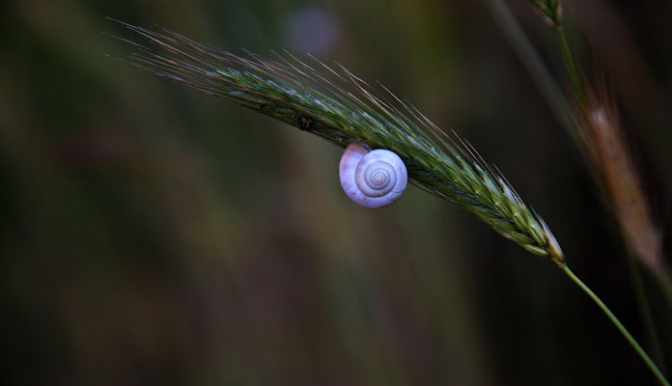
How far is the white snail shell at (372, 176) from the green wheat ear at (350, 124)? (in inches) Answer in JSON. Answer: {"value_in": 0.4}
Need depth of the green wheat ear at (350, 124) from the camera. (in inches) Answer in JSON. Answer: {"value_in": 4.3}
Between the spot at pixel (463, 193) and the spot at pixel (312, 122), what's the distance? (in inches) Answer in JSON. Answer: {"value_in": 1.1}
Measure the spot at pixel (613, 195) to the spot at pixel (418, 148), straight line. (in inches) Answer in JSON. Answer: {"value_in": 1.5}
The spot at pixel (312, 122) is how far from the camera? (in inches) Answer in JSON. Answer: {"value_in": 4.3}
